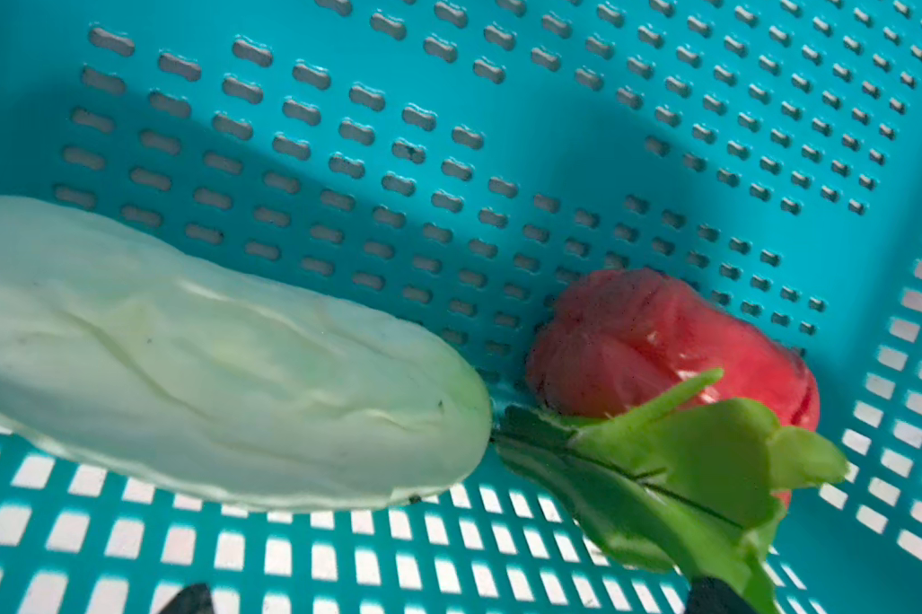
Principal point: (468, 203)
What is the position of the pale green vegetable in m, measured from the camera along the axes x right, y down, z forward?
(-0.053, 0.017, 0.118)
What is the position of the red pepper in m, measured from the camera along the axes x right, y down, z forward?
(0.054, 0.019, 0.158)
